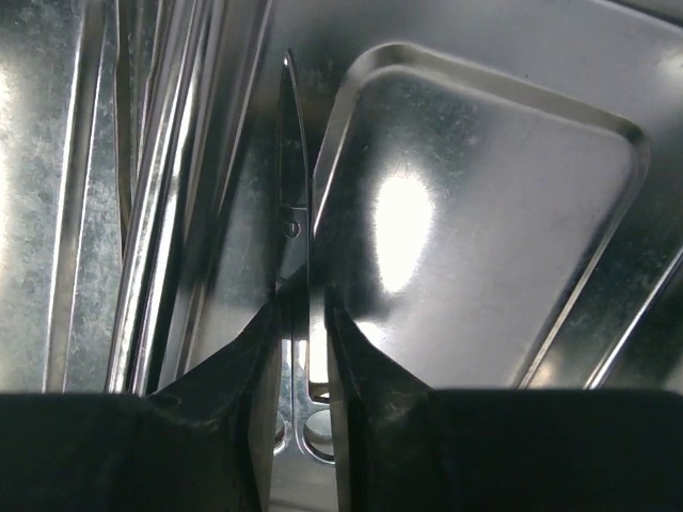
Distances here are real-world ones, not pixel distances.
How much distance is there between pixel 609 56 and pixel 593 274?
6.6 cm

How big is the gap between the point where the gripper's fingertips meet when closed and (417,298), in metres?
0.04

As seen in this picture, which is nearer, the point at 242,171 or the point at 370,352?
the point at 370,352

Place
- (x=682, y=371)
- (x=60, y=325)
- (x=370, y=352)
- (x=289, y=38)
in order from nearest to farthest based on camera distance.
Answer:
(x=370, y=352)
(x=289, y=38)
(x=60, y=325)
(x=682, y=371)

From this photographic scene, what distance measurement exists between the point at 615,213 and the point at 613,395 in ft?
0.43

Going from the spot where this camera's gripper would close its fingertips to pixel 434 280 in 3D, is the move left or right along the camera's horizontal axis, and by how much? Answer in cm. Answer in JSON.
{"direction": "right", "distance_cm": 4.3}

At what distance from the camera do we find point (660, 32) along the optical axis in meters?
0.13

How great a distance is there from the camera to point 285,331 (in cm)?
15.5

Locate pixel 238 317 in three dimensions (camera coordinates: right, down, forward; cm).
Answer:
(-3.5, 2.1, 15.4)

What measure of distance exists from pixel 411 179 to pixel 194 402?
9.1 cm

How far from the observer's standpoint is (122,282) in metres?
0.14

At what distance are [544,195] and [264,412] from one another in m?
0.10

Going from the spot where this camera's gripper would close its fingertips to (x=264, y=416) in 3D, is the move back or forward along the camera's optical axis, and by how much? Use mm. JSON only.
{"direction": "back", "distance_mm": 58}

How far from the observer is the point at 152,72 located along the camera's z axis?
120 mm

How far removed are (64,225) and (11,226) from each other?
0.02 meters

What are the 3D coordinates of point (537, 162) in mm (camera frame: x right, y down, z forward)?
(57, -27, 139)

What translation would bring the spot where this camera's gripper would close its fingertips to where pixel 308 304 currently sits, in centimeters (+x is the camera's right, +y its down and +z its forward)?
(0.2, -0.4, 0.3)

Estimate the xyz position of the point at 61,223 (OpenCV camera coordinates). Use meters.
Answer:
(-0.083, -0.010, 0.131)

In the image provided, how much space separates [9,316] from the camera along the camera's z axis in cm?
14.2

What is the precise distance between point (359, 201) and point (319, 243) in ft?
0.06

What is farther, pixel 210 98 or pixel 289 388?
pixel 289 388

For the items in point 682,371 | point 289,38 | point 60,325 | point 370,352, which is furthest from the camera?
point 682,371

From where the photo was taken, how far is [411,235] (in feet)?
0.47

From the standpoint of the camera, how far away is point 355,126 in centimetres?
13.0

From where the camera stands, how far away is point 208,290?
0.15 metres

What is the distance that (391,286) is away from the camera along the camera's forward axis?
5.93 inches

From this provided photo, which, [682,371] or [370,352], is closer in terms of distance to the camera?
[370,352]
